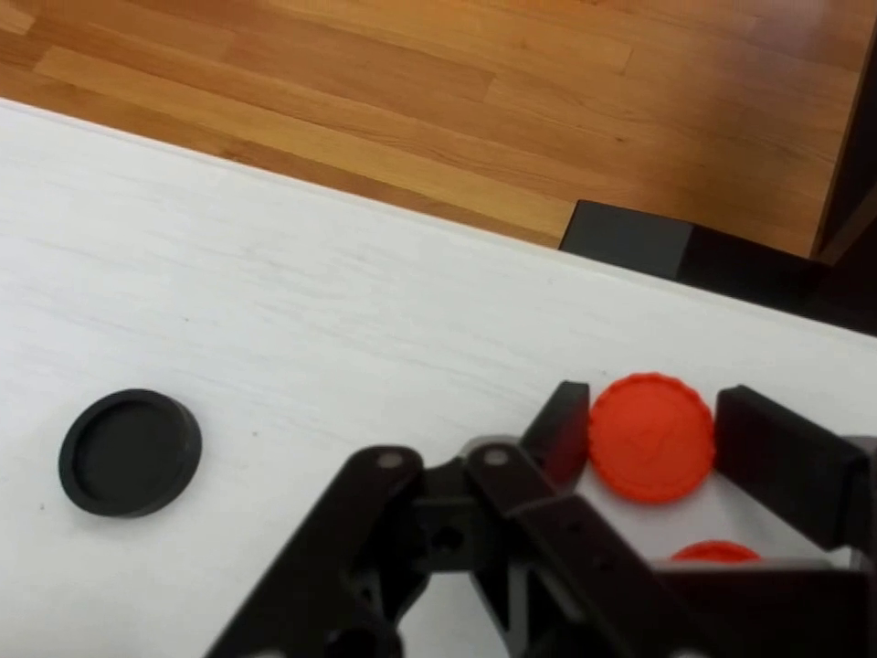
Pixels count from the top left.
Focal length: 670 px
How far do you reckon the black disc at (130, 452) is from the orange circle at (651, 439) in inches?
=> about 5.0 in
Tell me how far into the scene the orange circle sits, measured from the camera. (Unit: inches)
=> about 6.4 in
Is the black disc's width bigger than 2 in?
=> no
